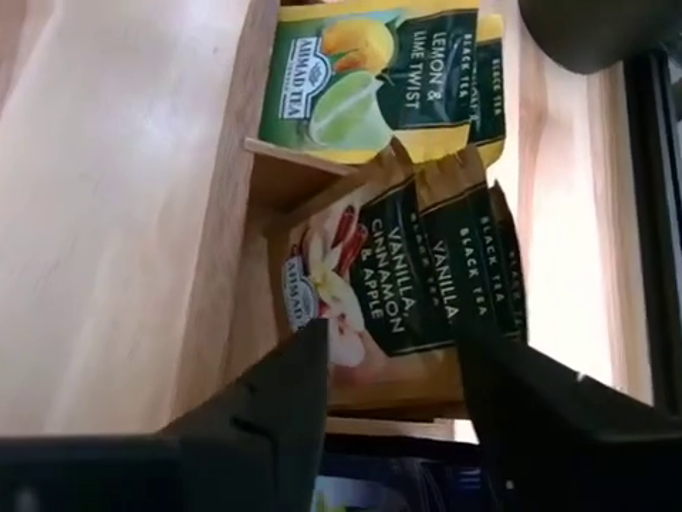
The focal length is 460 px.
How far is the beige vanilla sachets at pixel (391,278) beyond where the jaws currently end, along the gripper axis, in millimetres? Around 22mm
